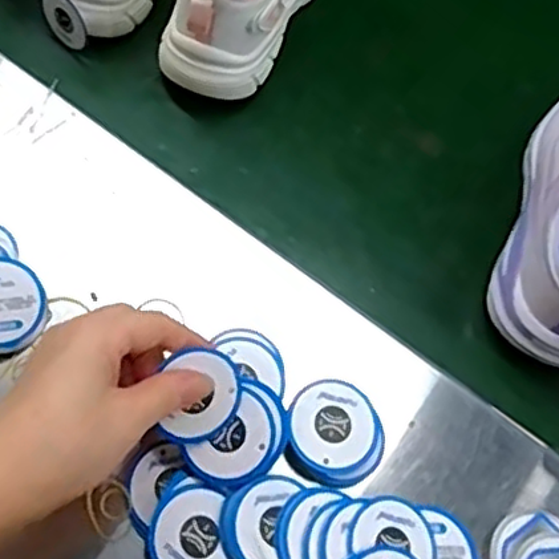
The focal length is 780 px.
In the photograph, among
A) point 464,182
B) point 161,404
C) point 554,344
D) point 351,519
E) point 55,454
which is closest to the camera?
point 55,454

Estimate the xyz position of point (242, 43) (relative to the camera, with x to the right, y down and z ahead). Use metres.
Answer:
(-0.025, -0.160, 0.514)

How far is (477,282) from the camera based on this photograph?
52.0 cm

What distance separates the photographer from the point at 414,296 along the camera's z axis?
51.2 centimetres

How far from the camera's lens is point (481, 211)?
53.3cm

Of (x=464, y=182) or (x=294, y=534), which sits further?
(x=464, y=182)

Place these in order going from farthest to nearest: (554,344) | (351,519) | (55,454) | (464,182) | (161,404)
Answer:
(464,182) → (554,344) → (351,519) → (161,404) → (55,454)

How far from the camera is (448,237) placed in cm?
52.7

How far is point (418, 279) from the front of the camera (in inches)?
20.31

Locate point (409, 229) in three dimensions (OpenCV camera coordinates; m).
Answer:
(0.086, -0.034, 0.526)

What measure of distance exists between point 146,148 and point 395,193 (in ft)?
0.57

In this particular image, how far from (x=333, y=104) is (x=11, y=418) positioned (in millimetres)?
333

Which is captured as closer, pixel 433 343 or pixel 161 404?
pixel 161 404

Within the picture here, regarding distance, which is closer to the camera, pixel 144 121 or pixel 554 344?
pixel 554 344

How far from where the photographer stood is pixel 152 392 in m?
0.37

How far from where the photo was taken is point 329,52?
580 mm

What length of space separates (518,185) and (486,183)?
0.02 meters

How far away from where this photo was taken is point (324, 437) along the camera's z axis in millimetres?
432

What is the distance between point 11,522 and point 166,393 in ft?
0.30

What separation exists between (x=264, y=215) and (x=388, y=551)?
22.1 cm

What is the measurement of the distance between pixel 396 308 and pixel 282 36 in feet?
0.70

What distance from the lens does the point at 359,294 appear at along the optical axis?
0.51 metres

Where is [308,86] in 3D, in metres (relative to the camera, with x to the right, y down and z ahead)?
(0.022, -0.142, 0.566)
